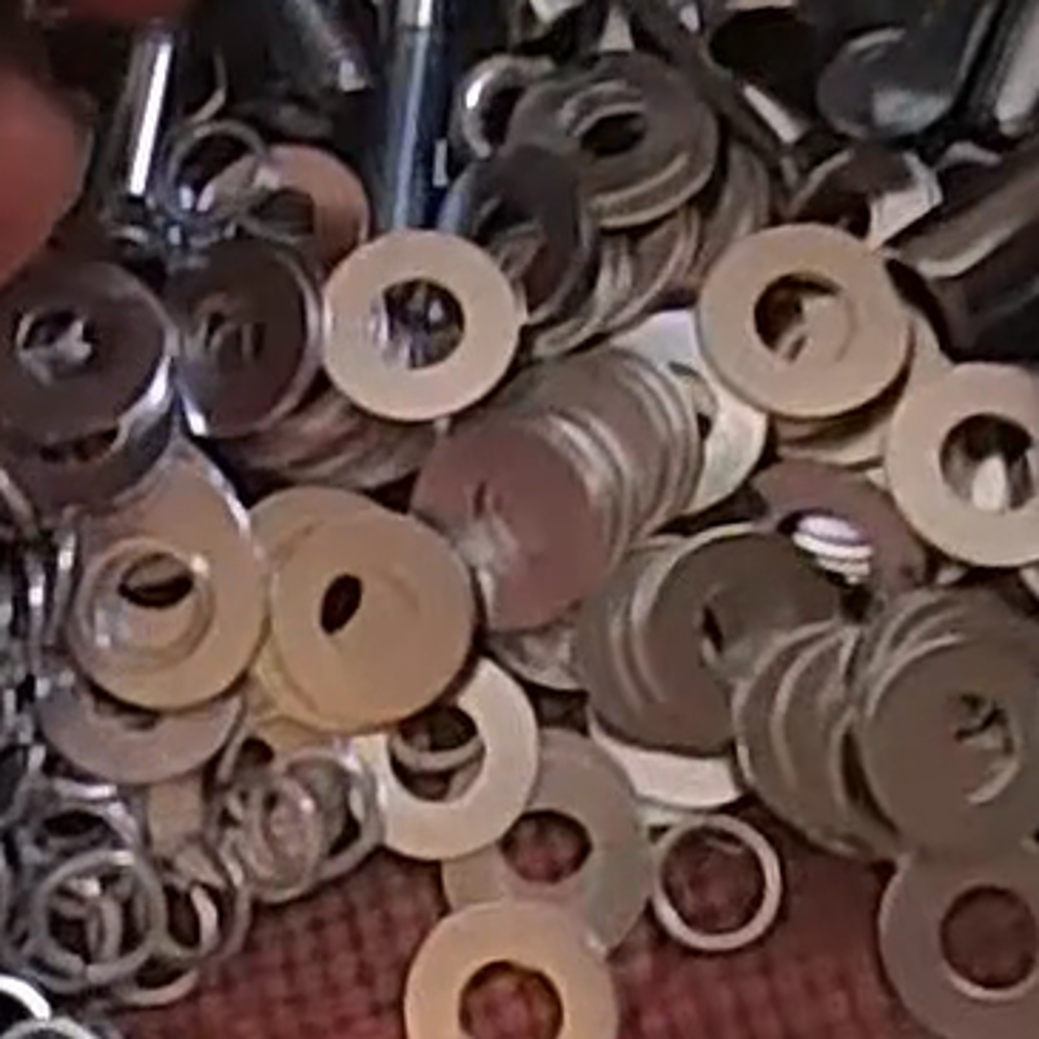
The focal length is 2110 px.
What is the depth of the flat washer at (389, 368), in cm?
22.6
